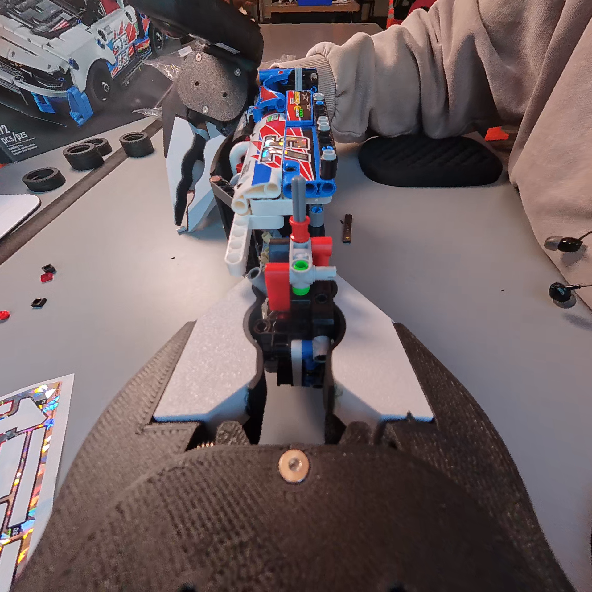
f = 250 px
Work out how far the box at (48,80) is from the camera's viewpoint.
15.0 in

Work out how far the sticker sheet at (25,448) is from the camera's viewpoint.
5.8 in

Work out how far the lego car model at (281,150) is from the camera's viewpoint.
4.8 in

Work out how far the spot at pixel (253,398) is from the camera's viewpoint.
2.8 in

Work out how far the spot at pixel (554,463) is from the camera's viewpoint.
5.5 in

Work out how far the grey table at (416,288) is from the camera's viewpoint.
8.8 in

